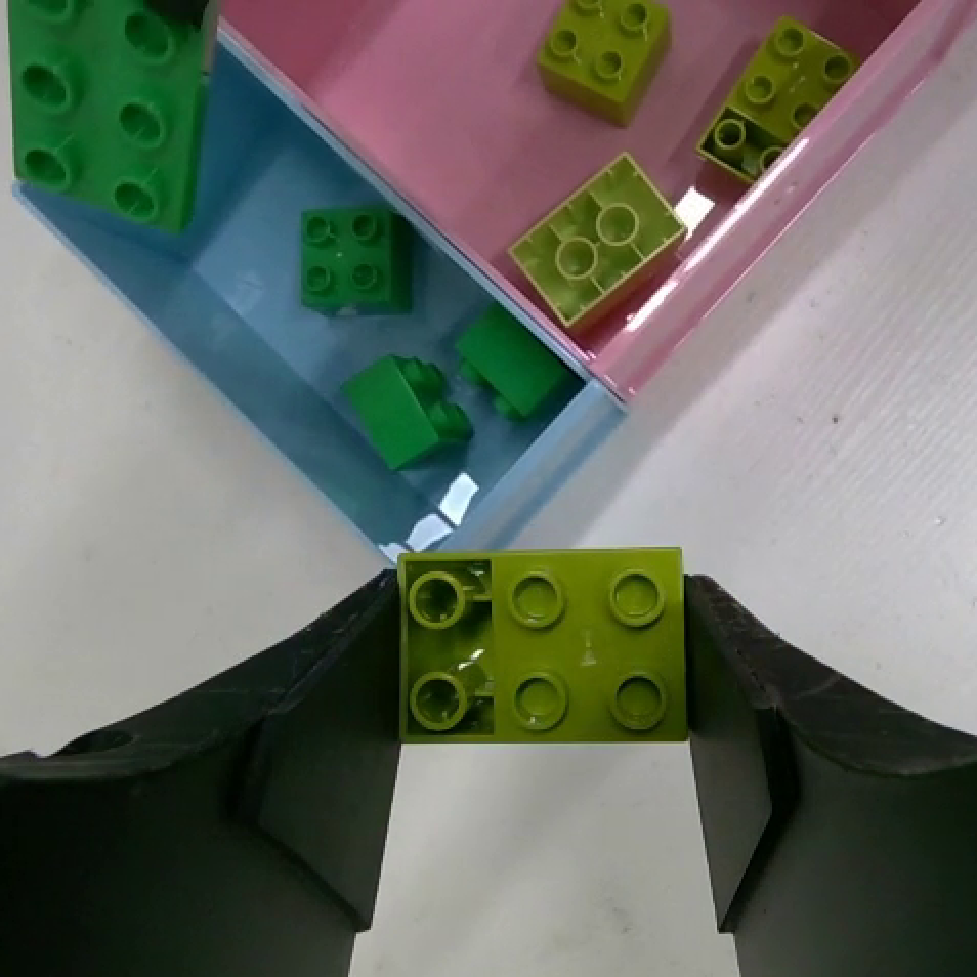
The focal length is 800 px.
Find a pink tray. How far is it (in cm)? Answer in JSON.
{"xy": [427, 87], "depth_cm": 27.6}
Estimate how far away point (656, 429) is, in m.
0.270
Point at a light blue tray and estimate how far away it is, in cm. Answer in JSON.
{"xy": [211, 285], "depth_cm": 29.0}
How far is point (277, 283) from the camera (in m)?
0.286
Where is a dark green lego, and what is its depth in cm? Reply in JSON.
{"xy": [107, 76], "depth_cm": 14.1}
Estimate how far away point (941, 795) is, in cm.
4.3
